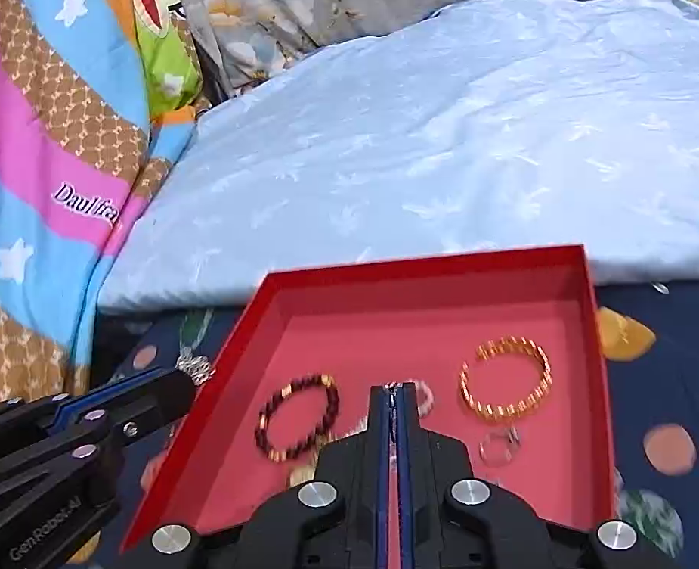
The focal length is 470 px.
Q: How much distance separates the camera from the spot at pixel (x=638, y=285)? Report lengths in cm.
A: It's 28.3 centimeters away.
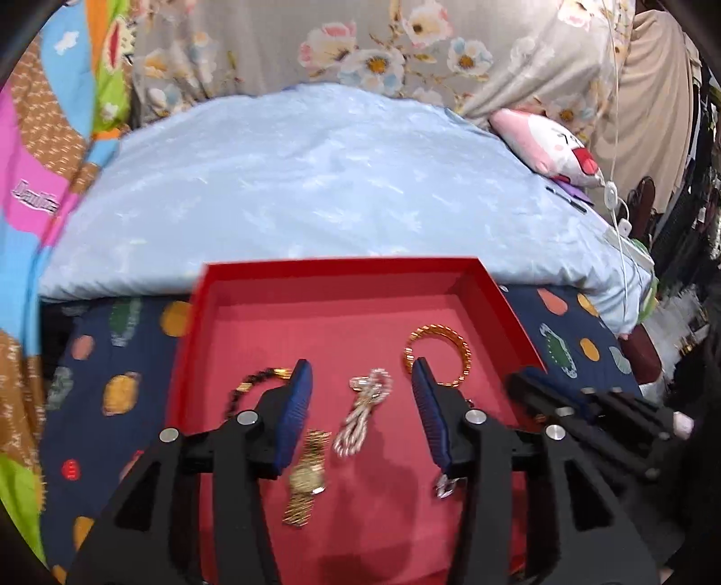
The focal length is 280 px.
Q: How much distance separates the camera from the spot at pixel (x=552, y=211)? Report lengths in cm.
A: It's 44.5 centimeters away.
